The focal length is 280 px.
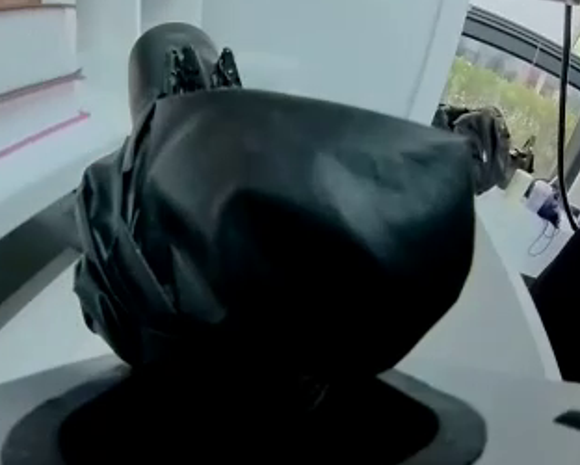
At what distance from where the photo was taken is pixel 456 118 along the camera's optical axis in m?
1.12

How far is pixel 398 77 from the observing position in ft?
2.77

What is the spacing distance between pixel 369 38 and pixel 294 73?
0.28 meters

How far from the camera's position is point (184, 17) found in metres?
0.70

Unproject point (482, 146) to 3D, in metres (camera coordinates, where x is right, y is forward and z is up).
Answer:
(0.786, 1.020, 0.331)

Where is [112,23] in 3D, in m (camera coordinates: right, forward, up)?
(-0.403, 0.473, 0.495)

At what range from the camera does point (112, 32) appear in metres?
0.49

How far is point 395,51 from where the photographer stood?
80.3cm

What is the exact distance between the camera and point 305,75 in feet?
2.91

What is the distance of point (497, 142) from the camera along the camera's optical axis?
0.99 m

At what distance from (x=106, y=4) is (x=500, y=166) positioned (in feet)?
4.76

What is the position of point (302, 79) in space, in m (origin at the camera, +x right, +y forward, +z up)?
(0.054, 0.895, 0.528)

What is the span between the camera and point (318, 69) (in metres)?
0.87

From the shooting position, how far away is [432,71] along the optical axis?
32.10 inches
